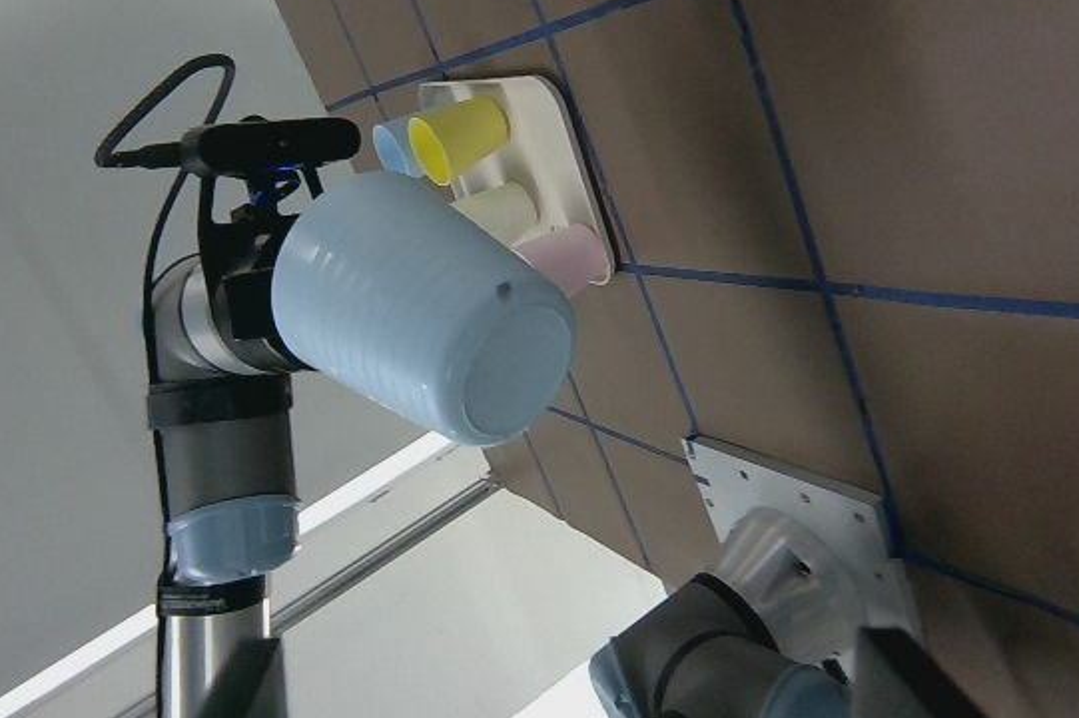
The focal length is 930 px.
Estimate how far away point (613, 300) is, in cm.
96.3
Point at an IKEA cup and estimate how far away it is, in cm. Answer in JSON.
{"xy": [399, 300], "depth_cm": 33.8}
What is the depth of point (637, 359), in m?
0.985
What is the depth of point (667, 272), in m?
0.849
